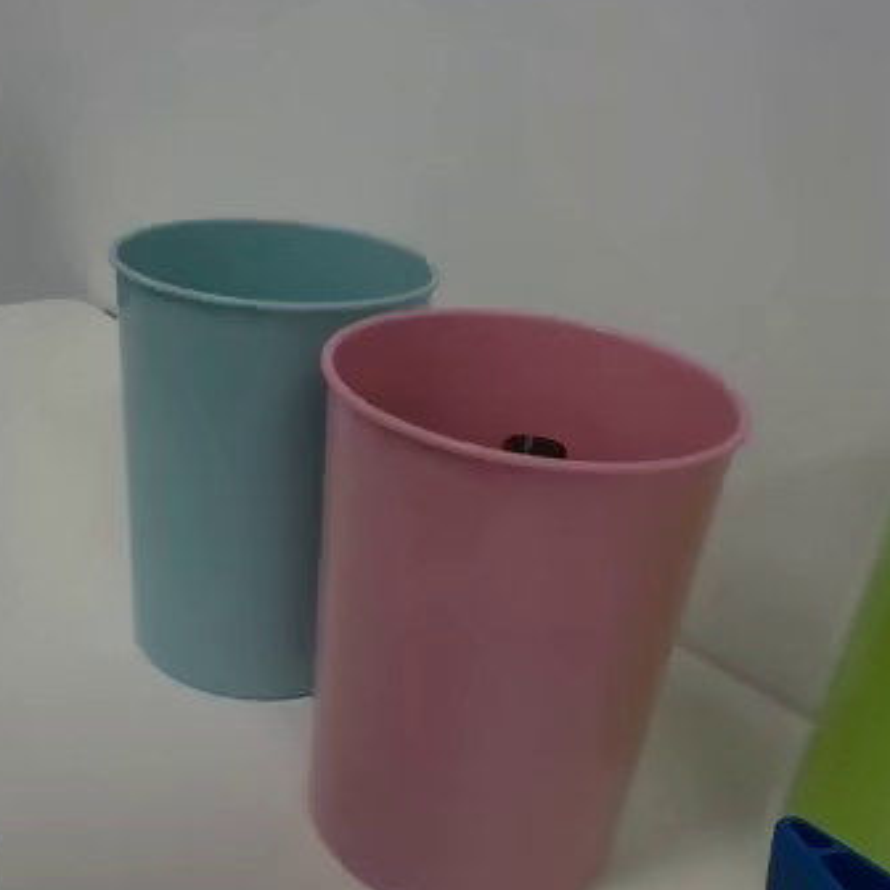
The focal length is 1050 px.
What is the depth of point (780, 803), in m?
0.53
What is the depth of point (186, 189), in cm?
92.0
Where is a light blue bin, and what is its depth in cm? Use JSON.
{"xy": [223, 385], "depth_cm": 47.1}
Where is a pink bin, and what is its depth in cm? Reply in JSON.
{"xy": [488, 674], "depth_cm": 38.2}
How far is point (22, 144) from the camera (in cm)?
113.0
